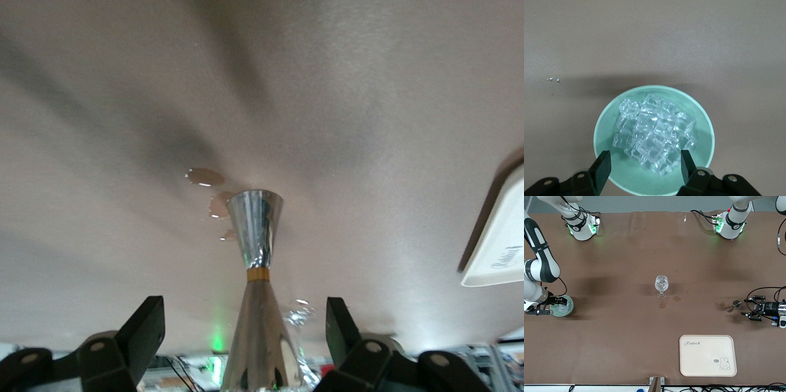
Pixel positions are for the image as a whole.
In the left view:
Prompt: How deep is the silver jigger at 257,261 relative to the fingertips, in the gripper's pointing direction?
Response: 42 mm or so.

